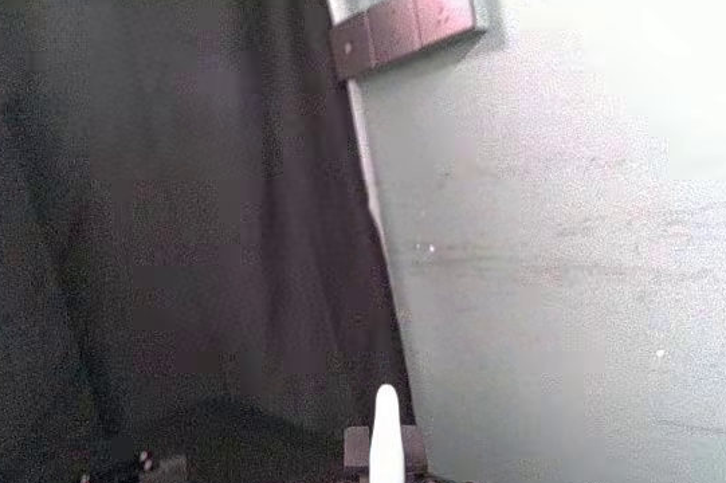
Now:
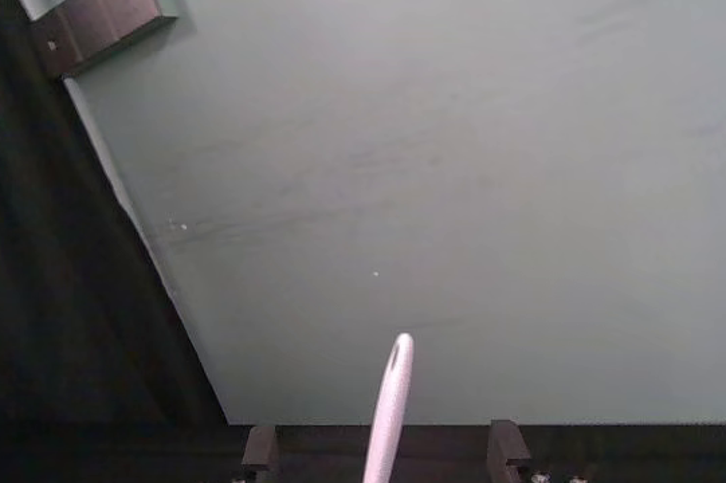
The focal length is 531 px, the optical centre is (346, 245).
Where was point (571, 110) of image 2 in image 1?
out of view
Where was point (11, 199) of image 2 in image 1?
[278, 189]
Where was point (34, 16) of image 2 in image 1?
[337, 20]
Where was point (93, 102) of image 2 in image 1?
[369, 108]
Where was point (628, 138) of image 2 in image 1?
out of view
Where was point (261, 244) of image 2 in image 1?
[517, 286]
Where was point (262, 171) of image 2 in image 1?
[542, 207]
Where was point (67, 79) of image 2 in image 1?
[351, 82]
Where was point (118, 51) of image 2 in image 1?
[411, 60]
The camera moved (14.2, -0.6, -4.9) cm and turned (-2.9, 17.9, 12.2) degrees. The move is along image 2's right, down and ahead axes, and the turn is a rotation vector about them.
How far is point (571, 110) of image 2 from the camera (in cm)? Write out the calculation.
Same point in image 1: out of view, so can't triangulate
Estimated depth ≈ 59.8 cm
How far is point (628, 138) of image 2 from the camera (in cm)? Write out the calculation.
Same point in image 1: out of view, so can't triangulate
Estimated depth ≈ 58.4 cm
